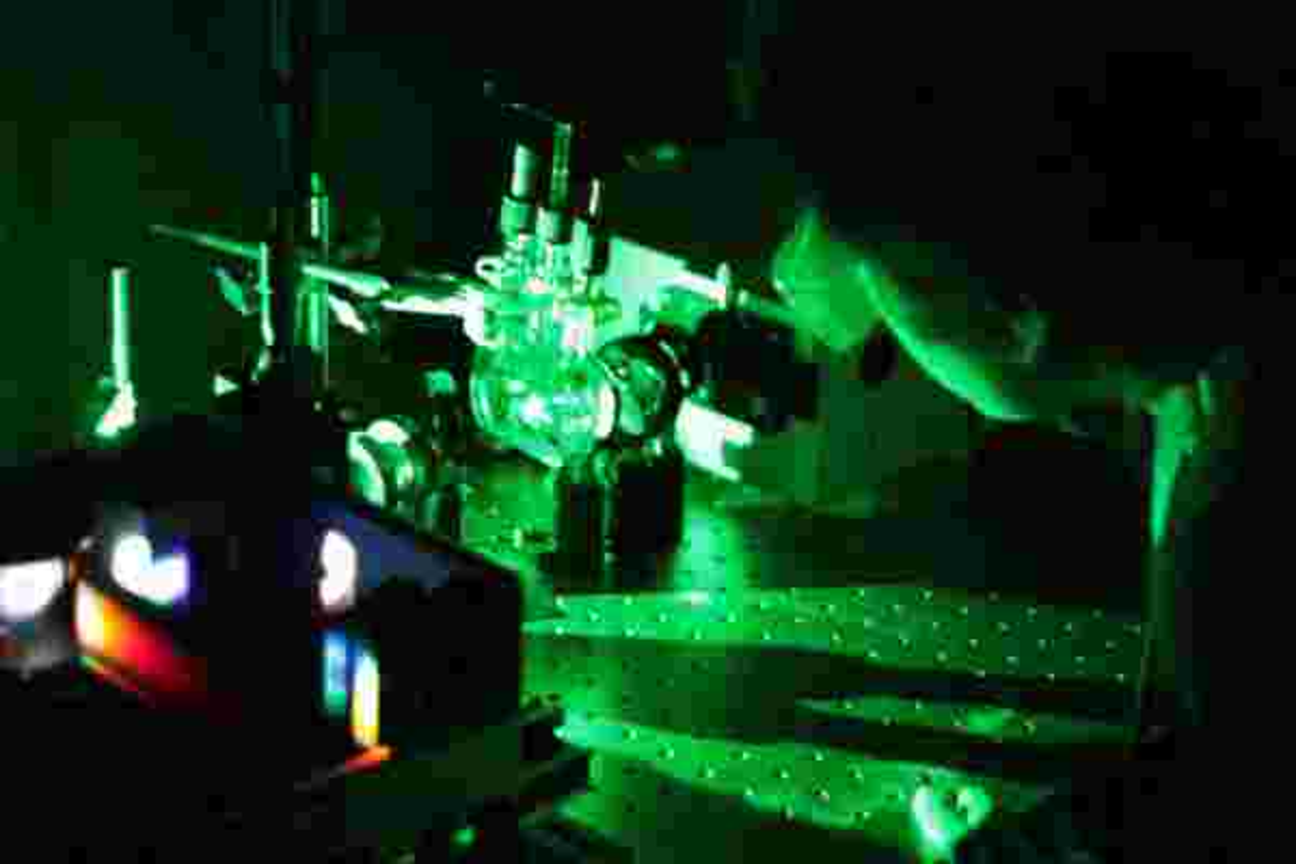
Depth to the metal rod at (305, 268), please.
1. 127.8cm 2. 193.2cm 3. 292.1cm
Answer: 2
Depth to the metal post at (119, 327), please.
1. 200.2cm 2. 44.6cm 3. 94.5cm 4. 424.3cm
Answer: 1
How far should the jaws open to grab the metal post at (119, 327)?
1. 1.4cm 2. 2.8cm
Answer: 1
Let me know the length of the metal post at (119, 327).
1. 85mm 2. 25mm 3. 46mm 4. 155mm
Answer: 1
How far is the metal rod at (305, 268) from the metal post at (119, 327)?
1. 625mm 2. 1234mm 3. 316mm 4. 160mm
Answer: 4
